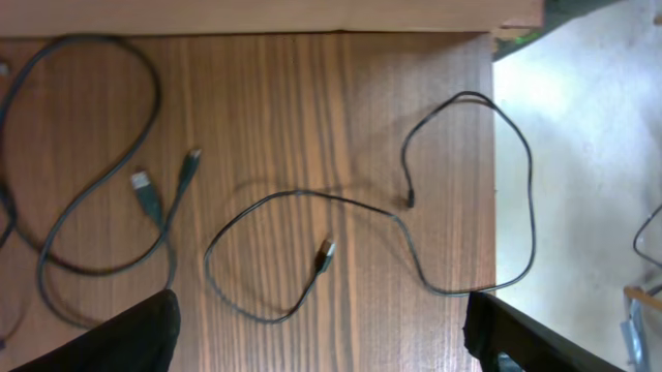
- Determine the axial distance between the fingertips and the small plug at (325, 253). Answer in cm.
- 18.8 cm.
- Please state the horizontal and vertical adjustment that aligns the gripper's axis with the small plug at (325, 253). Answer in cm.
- 0.3 cm left, 11.8 cm down.
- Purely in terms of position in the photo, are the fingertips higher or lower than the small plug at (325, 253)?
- Lower.
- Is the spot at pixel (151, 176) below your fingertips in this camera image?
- No.
